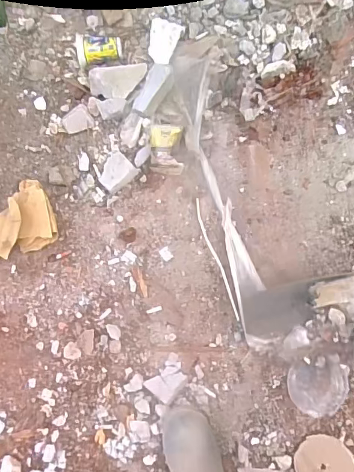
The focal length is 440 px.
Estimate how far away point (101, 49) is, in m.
0.91
